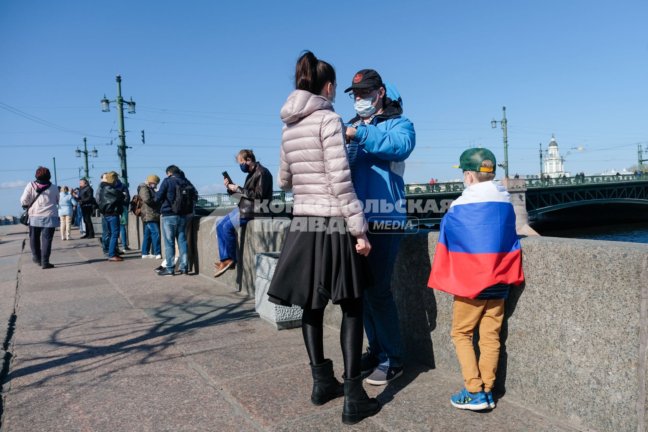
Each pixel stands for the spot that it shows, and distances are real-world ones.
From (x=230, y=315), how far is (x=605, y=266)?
350 centimetres

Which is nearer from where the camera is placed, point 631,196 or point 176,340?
point 176,340

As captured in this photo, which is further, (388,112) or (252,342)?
(252,342)

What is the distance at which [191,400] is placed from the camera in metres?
2.70

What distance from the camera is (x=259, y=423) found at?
2.40 metres

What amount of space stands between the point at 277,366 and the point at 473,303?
1441mm

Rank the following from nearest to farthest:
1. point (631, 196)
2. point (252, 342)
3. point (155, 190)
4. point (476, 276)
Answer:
point (476, 276)
point (252, 342)
point (155, 190)
point (631, 196)

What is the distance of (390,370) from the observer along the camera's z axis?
9.49 feet

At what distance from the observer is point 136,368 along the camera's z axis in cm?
324

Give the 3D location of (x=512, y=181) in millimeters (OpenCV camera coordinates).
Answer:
(16362, -2979, 40750)

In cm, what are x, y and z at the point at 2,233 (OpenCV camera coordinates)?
(-1520, 82, 2219)

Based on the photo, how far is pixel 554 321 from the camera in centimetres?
232

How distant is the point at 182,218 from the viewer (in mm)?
7016

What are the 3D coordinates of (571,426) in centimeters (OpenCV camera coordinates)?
(119, 102, 226)

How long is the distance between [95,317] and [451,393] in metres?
3.60

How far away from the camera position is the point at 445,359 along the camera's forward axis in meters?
2.99

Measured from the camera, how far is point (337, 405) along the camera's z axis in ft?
8.52

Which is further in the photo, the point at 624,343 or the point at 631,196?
the point at 631,196

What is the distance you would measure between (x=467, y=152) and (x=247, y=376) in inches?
76.9

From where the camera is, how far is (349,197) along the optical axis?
237cm

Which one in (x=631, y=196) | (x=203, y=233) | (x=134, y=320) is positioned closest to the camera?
(x=134, y=320)

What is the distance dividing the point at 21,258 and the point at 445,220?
35.0ft

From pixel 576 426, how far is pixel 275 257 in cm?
277
